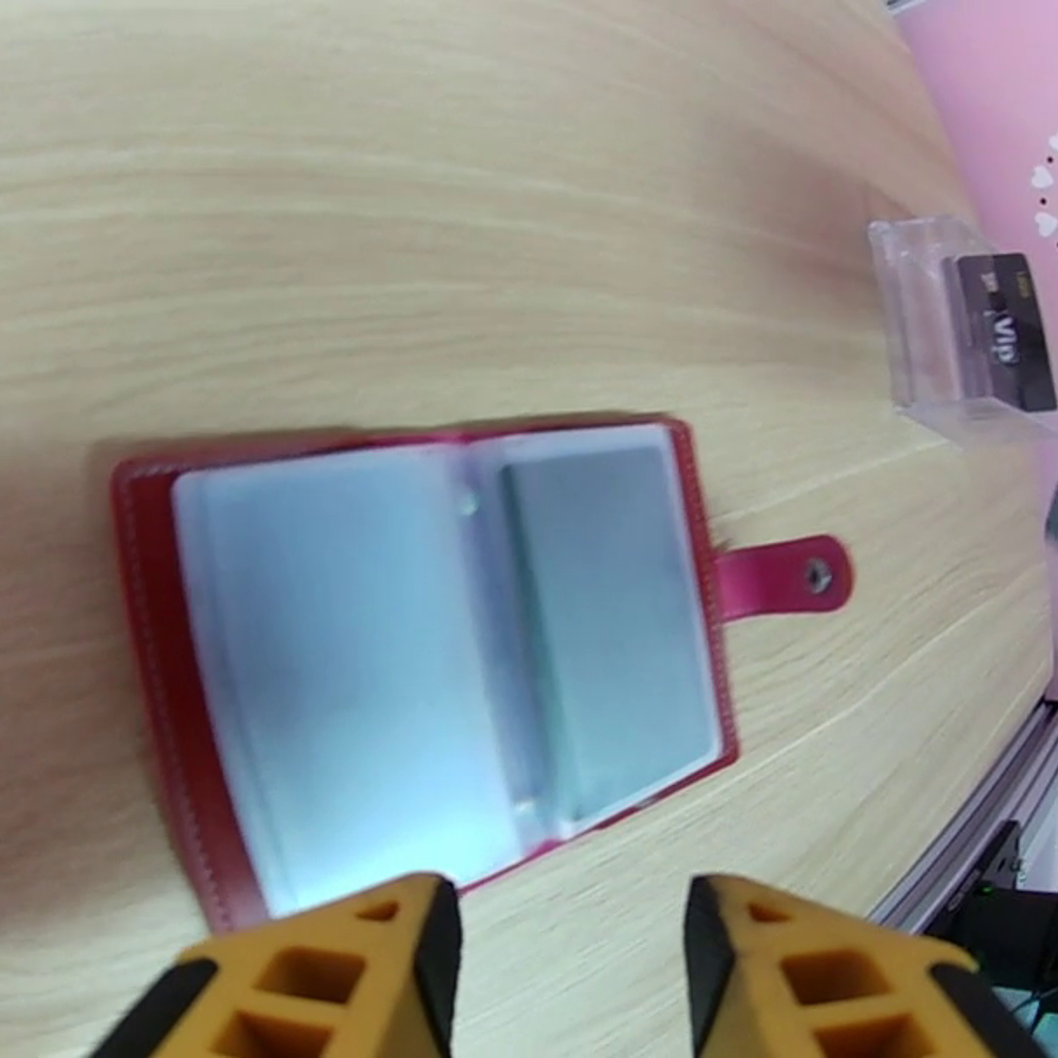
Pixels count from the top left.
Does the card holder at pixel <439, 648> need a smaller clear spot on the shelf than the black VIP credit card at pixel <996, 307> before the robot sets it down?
No
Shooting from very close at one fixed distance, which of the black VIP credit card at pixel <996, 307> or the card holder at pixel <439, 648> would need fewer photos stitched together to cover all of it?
The black VIP credit card
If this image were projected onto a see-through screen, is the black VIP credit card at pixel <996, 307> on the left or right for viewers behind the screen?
Left
